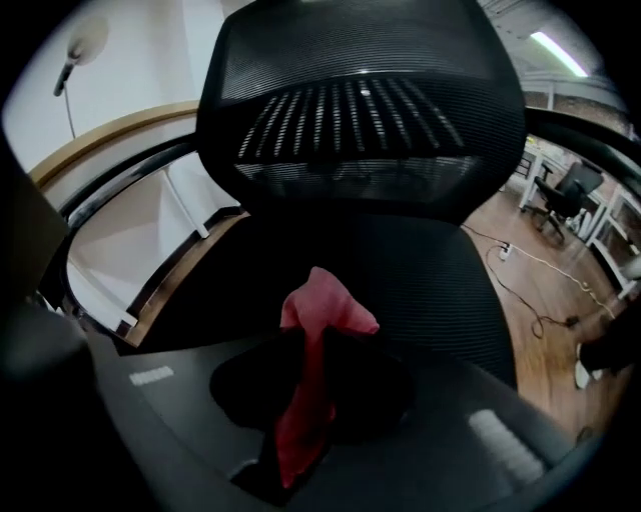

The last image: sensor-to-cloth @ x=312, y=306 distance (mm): 116
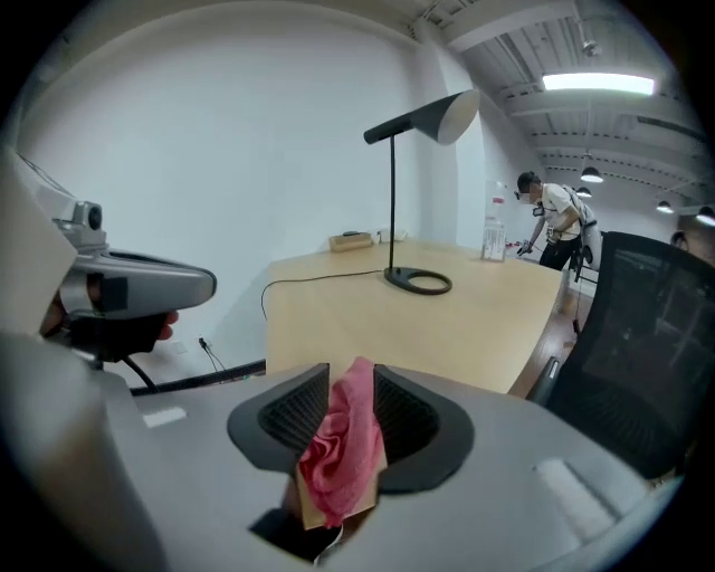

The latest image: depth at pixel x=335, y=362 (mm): 241
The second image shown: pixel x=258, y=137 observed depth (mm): 662
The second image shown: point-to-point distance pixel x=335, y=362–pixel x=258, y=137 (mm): 1097
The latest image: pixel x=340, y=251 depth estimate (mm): 948
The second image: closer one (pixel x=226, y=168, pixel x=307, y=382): pixel x=307, y=382
